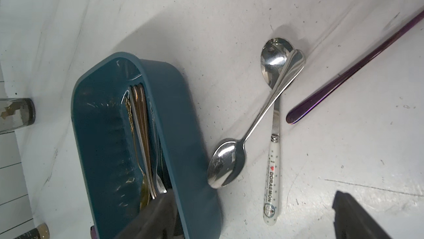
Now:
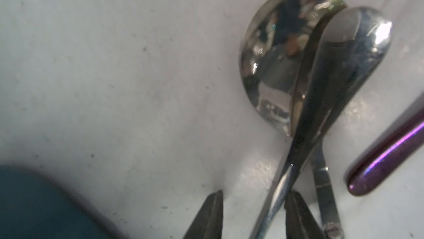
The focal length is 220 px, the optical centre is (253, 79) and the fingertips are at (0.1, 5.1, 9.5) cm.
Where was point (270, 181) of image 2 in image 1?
[260, 108]
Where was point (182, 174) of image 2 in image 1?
[230, 93]
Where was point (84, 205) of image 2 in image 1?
[189, 94]
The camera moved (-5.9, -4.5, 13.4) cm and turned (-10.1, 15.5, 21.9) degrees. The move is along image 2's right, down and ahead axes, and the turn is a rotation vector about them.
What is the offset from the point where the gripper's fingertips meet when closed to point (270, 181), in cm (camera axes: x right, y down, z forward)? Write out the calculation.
In image 1: (260, 108)
Lens distortion: small
Without the rotation = (260, 108) rotated by (10.1, -15.5, -21.9) degrees = (204, 77)
Parallax in y = 77 - 181 = -104 px
Pixels from centre = 77 - 79 = -2 px
Depth = (focal length * move down - pixels from centre * move ahead) / parallax = (220 * (-4.5) - (-2) * 13.4) / (-104) = (-990 - (-26.8)) / (-104) = -963.2 / (-104) = 9.3 cm
Right of the camera ~ 0.7 cm
Down from the camera ~ 4.0 cm
Offset = (right, down, depth) - fingertips = (0.7, 4.0, 9.3) - (0.1, 5.1, 9.5) = (0.6, -1.1, -0.2) cm
Between the fingers? maybe
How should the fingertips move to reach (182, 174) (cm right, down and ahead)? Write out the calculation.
In image 1: (230, 93)
Lens distortion: small
Without the rotation = (230, 93) rotated by (10.1, -15.5, -21.9) degrees = (168, 74)
Parallax in y = 74 - 174 = -100 px
Pixels from centre = 74 - 79 = -5 px
Depth = (focal length * move down - pixels from centre * move ahead) / parallax = (220 * (-4.5) - (-5) * 13.4) / (-100) = (-990 - (-67)) / (-100) = -923 / (-100) = 9.2 cm
Right of the camera ~ -3.0 cm
Down from the camera ~ 3.7 cm
Offset = (right, down, depth) - fingertips = (-3.0, 3.7, 9.2) - (0.1, 5.1, 9.5) = (-3.1, -1.4, -0.3) cm
Between the fingers? maybe
